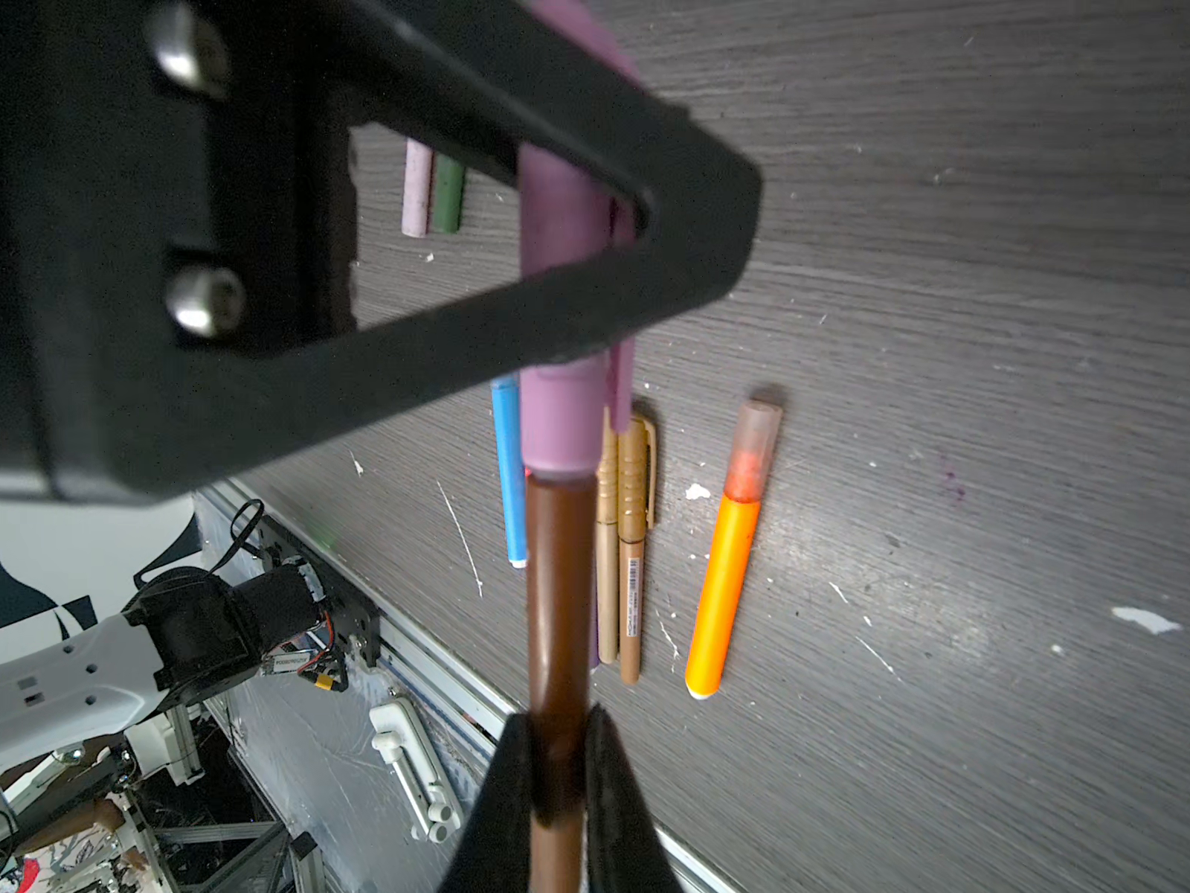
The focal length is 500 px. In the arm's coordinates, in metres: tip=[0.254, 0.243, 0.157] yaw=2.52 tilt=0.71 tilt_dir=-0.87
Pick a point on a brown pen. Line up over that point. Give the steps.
Brown pen: pixel (561, 588)
Where the gripper would land: (784, 497)
Gap right in the picture ≈ 0.010 m (measured parallel to the ground, though from here the point appears left of the landing spot)
Gap up in the picture ≈ 0.038 m (measured parallel to the ground, though from here the point appears below the landing spot)
Picture right, in the arm's axes = (cos(yaw), sin(yaw)) = (cos(2.52), sin(2.52)) = (-0.813, 0.582)
Picture up, in the arm's axes = (-sin(yaw), cos(yaw)) = (-0.582, -0.813)
Move = gap right · picture right + gap up · picture up = 0.010 · (-0.813, 0.582) + 0.038 · (-0.582, -0.813) = (-0.030, -0.025) m
Goal = tip + move = (0.254, 0.243) + (-0.030, -0.025) = (0.224, 0.218) m
Distance to move = √((-0.030)² + (-0.025)²) = 0.039 m
Lined up to begin with (within 0.02 m)? 0.039 ≥ 0.02, so no
